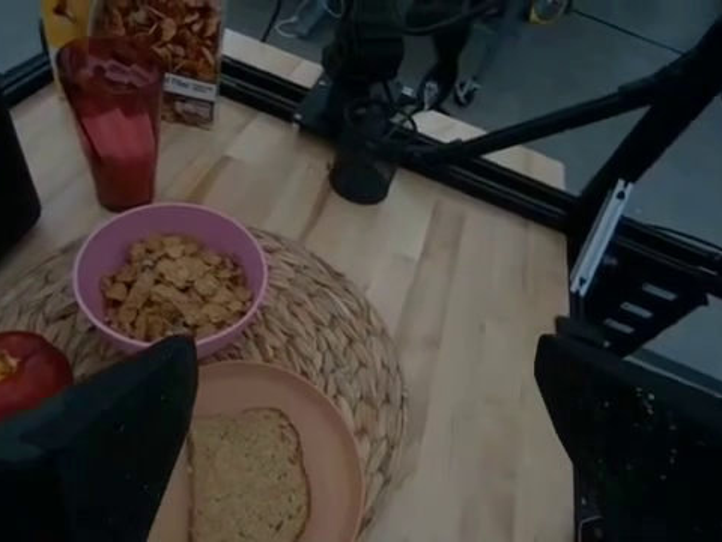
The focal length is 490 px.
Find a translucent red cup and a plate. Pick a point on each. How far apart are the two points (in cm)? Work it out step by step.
Translucent red cup: pixel (110, 68), depth: about 44.1 cm
Plate: pixel (241, 384), depth: about 41.3 cm
Offset in the image plane: about 30.8 cm
Depth offset = 44.1 - 41.3 = 2.8 cm
Distance = sqrt(offset in the image plane^2 + depth offset^2) = sqrt(30.8^2 + 2.8^2) = 30.9 cm
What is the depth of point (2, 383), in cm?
30.0
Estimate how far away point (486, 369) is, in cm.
51.5
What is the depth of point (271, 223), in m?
0.569
